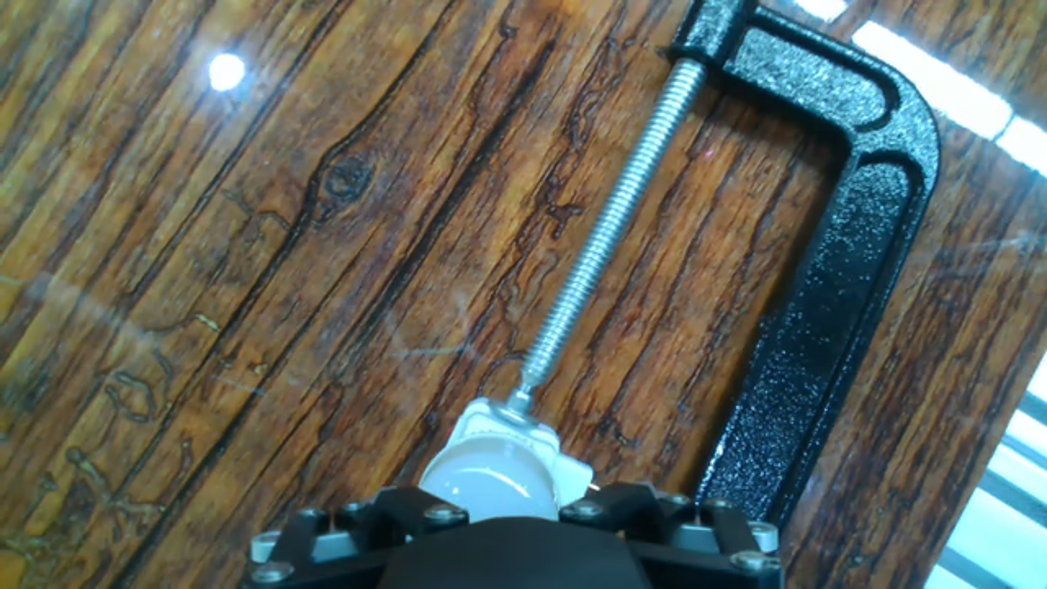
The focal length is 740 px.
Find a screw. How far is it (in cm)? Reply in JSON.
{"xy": [689, 71], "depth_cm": 32.5}
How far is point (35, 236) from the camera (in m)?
0.35
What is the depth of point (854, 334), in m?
0.33
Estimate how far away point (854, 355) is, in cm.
32.6
